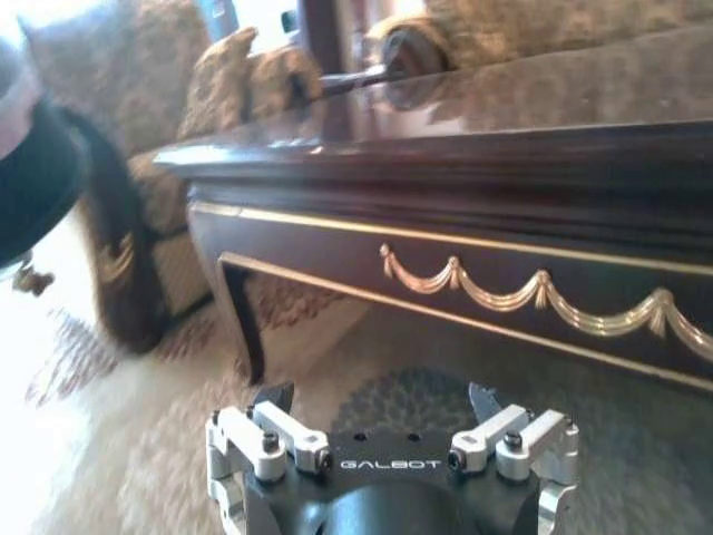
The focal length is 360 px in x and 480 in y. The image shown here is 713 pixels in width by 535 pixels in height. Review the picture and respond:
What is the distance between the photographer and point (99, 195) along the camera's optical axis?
1141 mm

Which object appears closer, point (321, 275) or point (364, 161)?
point (364, 161)

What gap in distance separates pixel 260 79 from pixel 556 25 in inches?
56.82

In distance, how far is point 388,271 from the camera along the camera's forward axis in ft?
1.873

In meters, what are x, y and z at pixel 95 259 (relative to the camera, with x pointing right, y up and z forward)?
(-0.862, 0.037, 1.169)

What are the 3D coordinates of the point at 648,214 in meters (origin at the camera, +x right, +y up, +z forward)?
(0.260, 0.040, 0.326)

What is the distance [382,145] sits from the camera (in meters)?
0.483

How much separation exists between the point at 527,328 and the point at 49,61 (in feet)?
6.294

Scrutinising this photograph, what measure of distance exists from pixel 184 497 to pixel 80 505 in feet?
0.856

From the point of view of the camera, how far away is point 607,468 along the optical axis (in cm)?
69.2

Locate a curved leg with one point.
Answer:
(240, 318)

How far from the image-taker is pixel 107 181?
115.6cm

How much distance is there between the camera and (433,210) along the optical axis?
0.483 m

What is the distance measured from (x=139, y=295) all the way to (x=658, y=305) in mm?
1400

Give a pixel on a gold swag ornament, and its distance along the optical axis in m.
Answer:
(523,292), 0.446 m

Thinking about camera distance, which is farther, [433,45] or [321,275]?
[433,45]

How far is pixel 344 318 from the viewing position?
4.112ft

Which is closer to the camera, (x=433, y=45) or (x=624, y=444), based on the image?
(x=624, y=444)

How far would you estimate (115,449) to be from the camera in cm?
96.0
